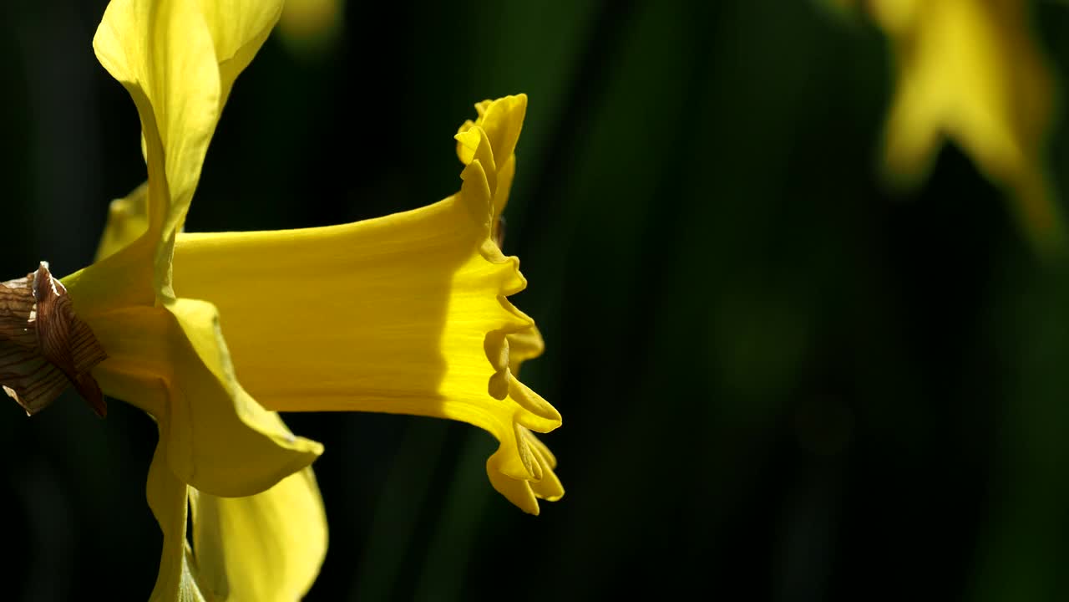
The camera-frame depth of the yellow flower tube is 18.0 centimeters.
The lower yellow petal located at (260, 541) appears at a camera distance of 20.1 centimeters.
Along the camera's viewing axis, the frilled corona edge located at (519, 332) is 17.9 centimeters out.
